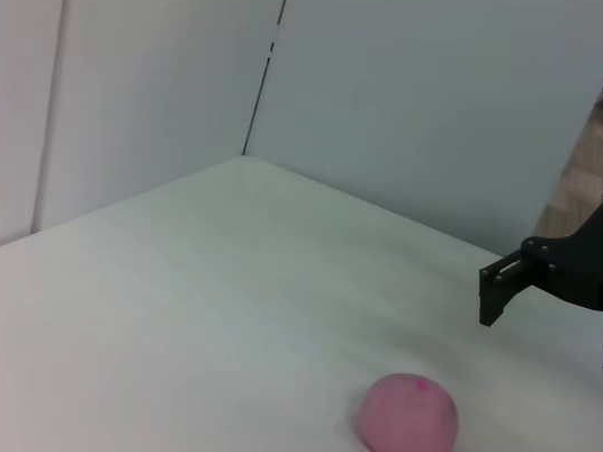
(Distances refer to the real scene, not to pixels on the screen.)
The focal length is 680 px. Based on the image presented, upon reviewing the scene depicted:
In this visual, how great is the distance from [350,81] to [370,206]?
15.5 cm

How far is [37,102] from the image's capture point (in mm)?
501

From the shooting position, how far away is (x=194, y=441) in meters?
0.400

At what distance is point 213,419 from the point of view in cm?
42.1

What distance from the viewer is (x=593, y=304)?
445 millimetres

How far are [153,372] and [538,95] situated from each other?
56.3 centimetres

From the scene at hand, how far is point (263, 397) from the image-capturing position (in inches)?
17.94

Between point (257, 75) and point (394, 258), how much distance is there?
0.287m

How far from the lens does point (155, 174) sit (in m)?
0.704

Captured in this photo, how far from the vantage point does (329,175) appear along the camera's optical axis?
88.8cm

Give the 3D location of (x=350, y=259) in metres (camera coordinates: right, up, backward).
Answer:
(0.050, -0.034, -0.695)

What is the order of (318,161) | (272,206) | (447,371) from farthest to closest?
(318,161), (272,206), (447,371)

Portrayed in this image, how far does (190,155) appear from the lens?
2.494ft

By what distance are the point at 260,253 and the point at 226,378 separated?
0.205 m

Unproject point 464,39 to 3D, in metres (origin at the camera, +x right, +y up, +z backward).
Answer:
(0.185, 0.213, -0.796)

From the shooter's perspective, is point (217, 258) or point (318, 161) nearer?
point (217, 258)

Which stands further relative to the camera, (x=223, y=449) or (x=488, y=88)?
(x=488, y=88)

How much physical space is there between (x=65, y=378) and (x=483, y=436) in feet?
0.936

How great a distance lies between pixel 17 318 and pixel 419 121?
539 millimetres

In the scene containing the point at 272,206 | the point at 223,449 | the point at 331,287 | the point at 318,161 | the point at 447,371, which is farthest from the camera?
the point at 318,161

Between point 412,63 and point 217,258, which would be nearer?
point 217,258

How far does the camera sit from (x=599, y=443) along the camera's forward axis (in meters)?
0.518

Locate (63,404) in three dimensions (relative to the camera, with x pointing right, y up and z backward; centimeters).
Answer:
(-13.9, -10.4, -39.8)
